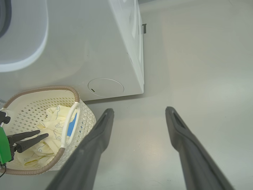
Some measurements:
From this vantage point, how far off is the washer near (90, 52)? 0.288 metres.
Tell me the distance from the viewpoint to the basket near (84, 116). 0.363 metres.
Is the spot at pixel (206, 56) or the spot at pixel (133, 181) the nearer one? The spot at pixel (133, 181).
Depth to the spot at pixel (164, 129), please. 0.381 metres.
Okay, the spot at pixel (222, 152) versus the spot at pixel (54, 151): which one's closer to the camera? The spot at pixel (222, 152).
